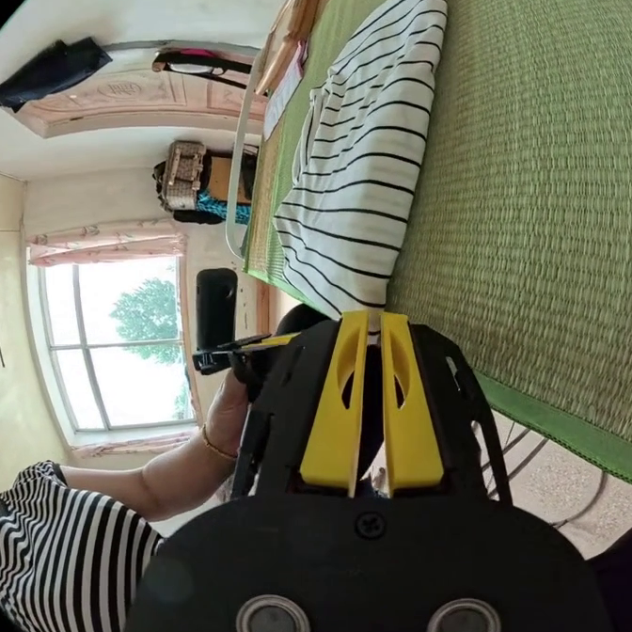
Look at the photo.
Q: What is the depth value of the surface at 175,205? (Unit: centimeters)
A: 258.8
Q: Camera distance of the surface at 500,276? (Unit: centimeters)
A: 15.8
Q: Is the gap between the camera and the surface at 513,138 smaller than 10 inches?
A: Yes
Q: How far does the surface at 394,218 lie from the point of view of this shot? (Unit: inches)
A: 9.6
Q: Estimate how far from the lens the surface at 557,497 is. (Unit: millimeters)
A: 569
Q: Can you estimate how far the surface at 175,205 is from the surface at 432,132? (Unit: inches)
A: 121.1
